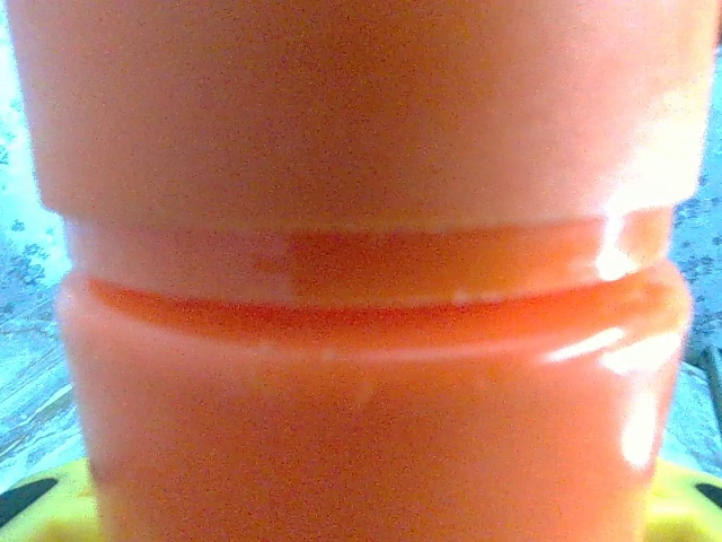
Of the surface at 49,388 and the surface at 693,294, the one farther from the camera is the surface at 693,294.
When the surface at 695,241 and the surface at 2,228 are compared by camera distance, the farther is the surface at 695,241.
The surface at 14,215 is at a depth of 0.417 m.
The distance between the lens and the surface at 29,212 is 0.430 m.
